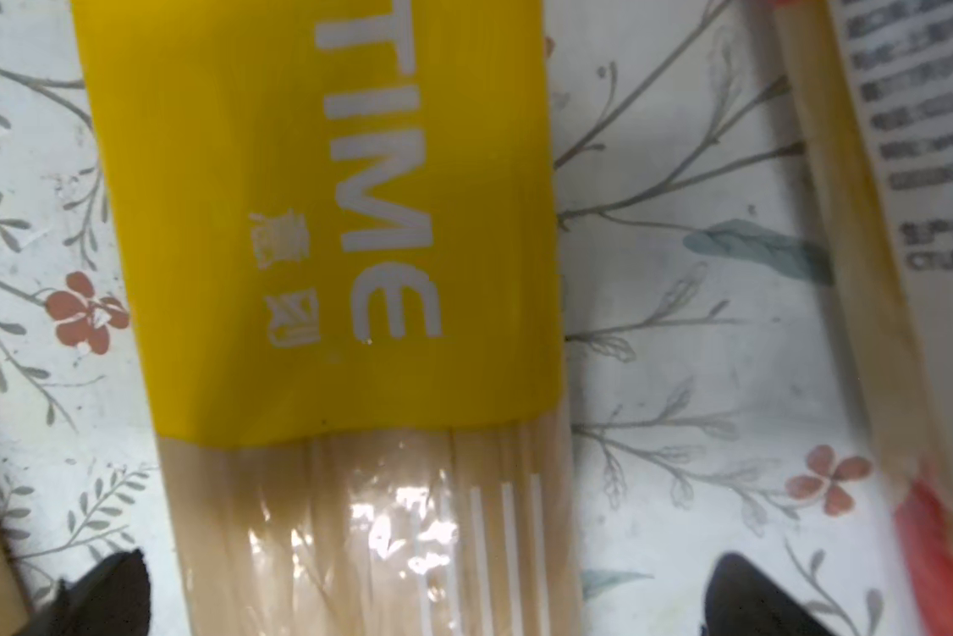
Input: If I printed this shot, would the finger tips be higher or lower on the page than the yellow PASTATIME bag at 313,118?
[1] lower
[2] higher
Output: [1]
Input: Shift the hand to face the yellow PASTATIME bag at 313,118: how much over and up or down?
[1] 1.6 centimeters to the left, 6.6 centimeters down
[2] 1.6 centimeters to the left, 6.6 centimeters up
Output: [2]
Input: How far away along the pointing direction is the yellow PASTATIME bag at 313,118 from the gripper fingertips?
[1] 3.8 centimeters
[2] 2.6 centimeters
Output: [2]
